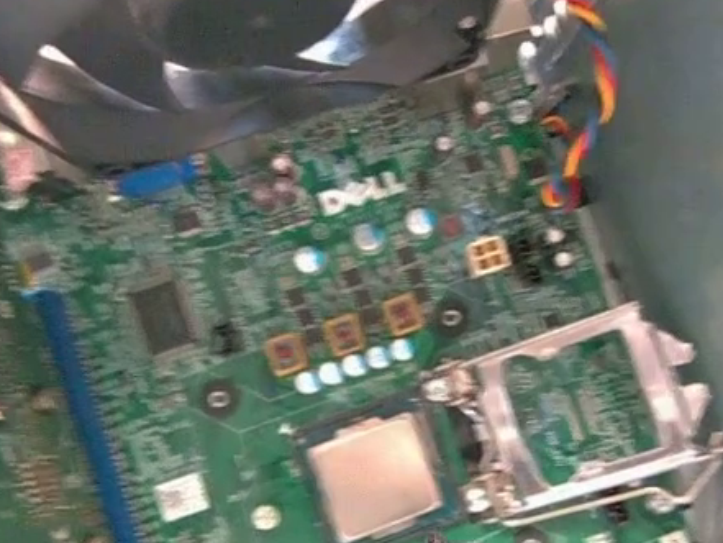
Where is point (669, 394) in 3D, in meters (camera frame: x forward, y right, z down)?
(0.173, 0.086, 0.034)

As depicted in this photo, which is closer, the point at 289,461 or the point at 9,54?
the point at 9,54

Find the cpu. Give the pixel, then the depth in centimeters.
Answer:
[372,479], 19.2 centimeters

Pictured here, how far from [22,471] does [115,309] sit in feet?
0.196

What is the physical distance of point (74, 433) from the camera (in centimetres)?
18.7

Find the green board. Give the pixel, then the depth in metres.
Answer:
[225, 307], 0.205 metres

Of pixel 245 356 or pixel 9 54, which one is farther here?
pixel 245 356

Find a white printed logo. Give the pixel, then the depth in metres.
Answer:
(351, 199), 0.208 metres

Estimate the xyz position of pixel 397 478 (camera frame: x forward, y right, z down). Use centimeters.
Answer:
(19.2, 1.1, 6.2)

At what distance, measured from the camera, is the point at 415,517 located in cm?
19.1

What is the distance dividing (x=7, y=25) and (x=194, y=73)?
0.049 meters

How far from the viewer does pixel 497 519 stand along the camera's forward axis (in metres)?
0.193

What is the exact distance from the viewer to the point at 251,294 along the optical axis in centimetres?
20.5

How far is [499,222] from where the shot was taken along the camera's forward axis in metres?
0.207

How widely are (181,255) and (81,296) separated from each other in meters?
0.032

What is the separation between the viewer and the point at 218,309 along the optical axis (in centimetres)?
20.5

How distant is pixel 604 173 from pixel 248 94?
110 millimetres

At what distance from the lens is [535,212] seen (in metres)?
0.207

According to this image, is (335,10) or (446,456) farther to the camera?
(446,456)

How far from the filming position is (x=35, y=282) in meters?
0.203

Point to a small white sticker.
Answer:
[179, 497]
